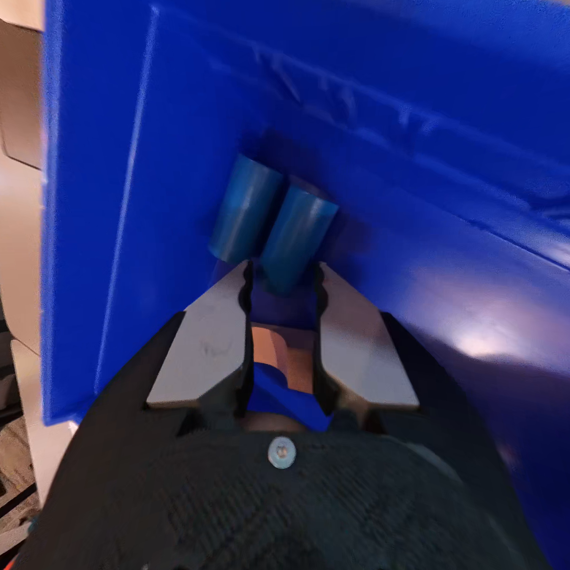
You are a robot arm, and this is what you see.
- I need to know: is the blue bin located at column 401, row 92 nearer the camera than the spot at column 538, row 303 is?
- Yep
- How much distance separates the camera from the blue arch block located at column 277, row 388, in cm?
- Around 19.6 centimetres
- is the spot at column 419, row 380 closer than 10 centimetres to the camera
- Yep
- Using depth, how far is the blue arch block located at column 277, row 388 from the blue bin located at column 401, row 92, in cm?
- Around 19.4 centimetres
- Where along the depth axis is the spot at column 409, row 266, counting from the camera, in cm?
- Around 13.8 centimetres
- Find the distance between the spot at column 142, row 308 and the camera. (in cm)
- Around 15.1 centimetres
